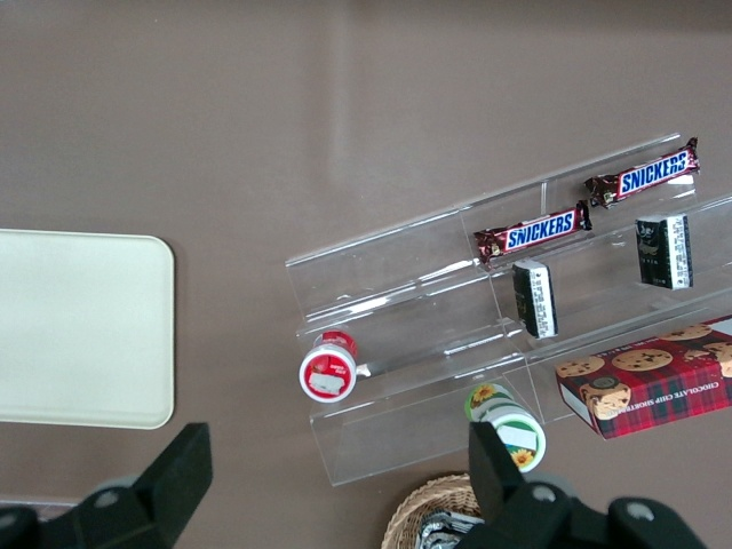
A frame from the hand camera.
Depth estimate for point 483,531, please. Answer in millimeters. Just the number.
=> 89
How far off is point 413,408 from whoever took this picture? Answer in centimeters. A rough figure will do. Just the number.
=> 51
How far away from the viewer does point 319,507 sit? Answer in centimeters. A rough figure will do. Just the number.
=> 62
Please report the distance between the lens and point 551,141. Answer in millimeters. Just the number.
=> 568
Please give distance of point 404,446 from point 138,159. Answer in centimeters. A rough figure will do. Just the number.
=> 48
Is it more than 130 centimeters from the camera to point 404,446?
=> No.
